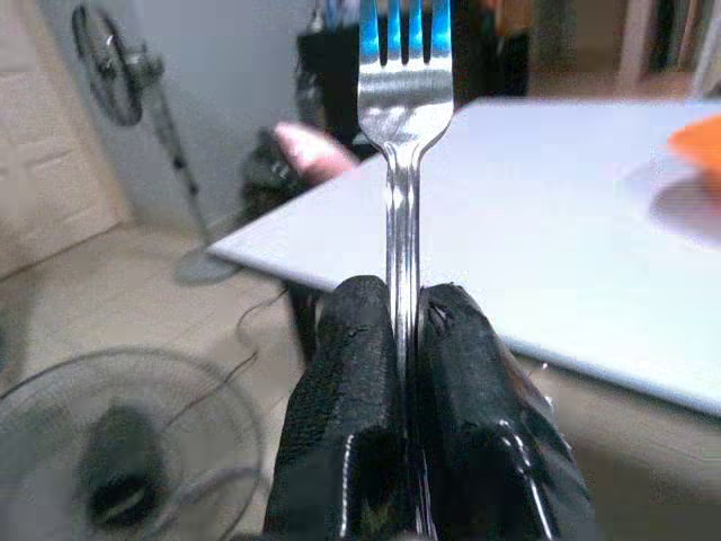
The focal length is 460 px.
Prompt: how far away is the spot at (x=52, y=408) from the camera in this shot
Round it.
Response: 27 inches

Prompt: Where along the depth axis is the shiny silver metal fork located at (x=402, y=135), counting from the camera? Round it.
Response: 4 inches

Prompt: From the viewpoint of this shot, is the spot at (x=222, y=258) under 30 inches away?
Response: Yes

Prompt: Quick check: how far is the spot at (x=52, y=408) from the shiny silver metal fork located at (x=402, y=135)? Round it.
Response: 30 inches

Prompt: Hey, which is nearer the camera, the spot at (x=402, y=313) or the spot at (x=339, y=414)?
Response: The spot at (x=339, y=414)

